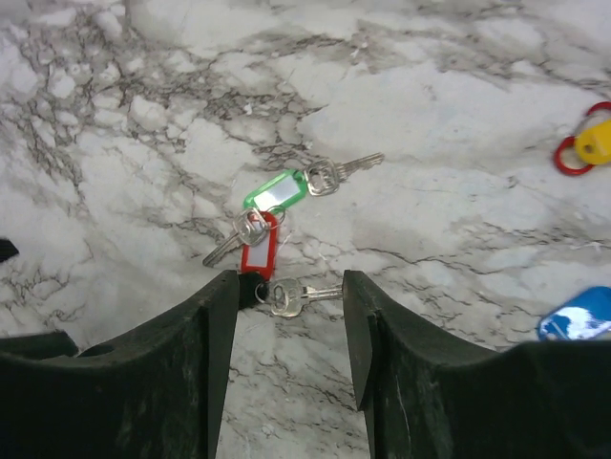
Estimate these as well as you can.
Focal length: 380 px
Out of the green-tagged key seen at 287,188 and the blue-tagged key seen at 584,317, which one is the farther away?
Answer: The green-tagged key sits farther back.
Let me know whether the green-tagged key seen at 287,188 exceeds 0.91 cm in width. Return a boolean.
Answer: True
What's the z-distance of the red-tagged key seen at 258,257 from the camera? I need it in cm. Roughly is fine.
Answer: It's roughly 25 cm from the lens.
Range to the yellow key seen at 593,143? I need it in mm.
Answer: That's 214 mm.
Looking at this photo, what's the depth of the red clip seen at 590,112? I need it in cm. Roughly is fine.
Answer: It's 22 cm away.
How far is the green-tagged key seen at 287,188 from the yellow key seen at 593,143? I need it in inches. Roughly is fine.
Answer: Close to 7 in.
